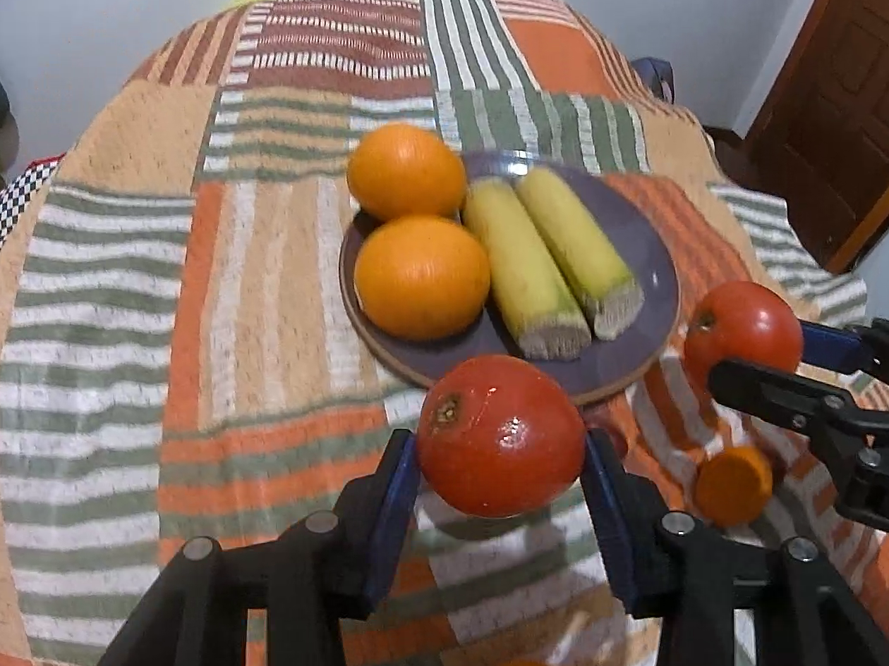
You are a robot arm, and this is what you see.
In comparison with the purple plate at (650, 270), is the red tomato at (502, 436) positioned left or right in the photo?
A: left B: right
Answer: A: left
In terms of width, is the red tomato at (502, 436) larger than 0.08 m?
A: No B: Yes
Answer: A: No
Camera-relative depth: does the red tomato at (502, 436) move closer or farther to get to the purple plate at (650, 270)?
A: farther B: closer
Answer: A: farther
